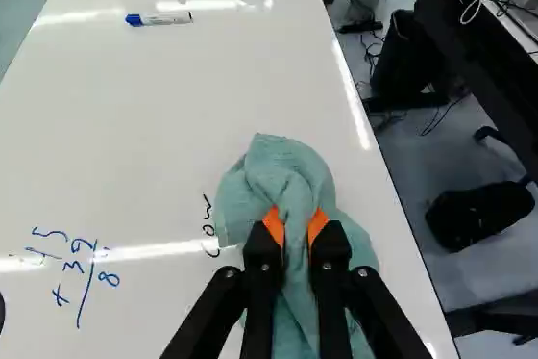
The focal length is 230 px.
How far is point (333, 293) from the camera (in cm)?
11.2
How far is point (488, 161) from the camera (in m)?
1.254
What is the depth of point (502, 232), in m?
1.086
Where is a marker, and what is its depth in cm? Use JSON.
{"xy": [156, 18], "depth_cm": 43.4}
